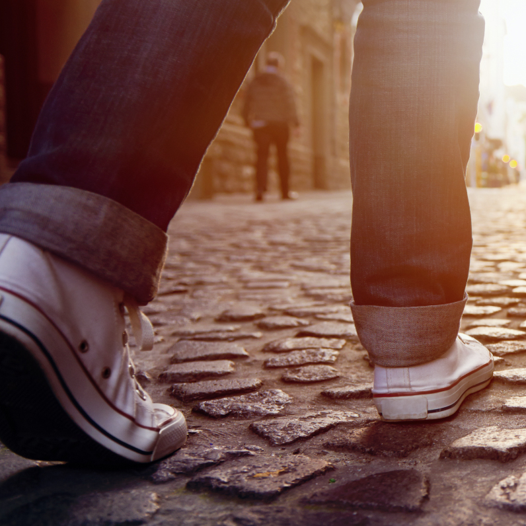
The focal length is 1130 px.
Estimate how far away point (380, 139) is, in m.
2.002
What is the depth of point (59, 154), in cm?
172.6
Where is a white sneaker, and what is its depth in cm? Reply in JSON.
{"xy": [433, 384], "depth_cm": 205.6}
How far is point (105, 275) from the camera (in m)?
1.736
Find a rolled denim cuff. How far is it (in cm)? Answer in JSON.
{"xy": [408, 332], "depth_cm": 200.8}
